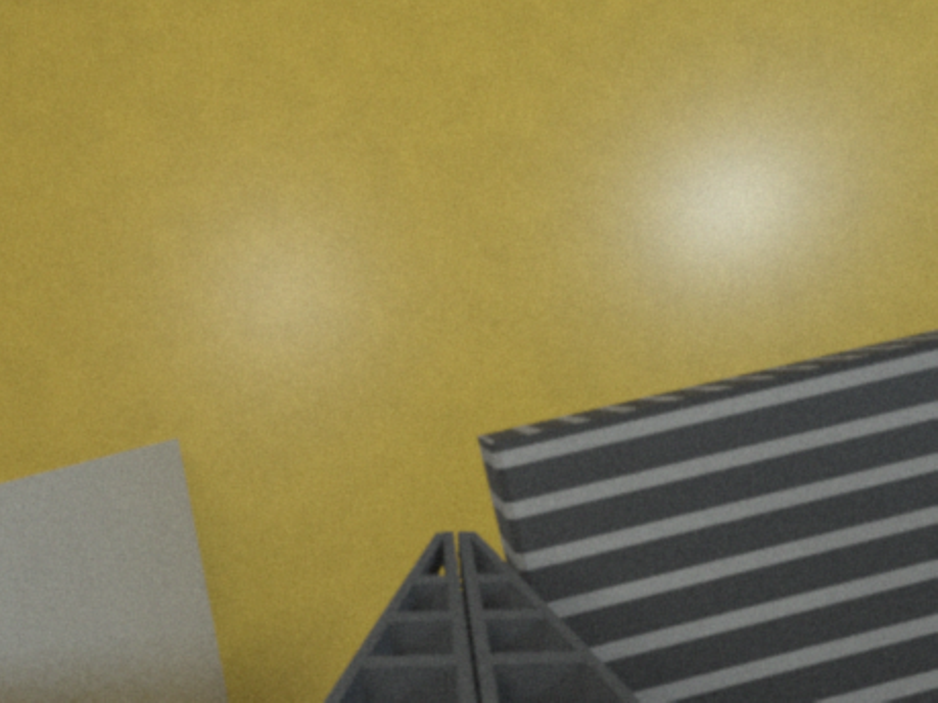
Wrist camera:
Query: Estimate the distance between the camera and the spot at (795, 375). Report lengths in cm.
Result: 19.1
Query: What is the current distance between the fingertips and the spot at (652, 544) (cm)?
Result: 5.4
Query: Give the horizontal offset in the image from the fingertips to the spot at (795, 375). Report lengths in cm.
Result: 9.4 right
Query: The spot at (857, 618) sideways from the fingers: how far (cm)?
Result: 10.5 right
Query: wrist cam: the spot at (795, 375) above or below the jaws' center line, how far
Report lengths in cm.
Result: 3.0 up
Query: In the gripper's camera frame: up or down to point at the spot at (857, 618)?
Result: down
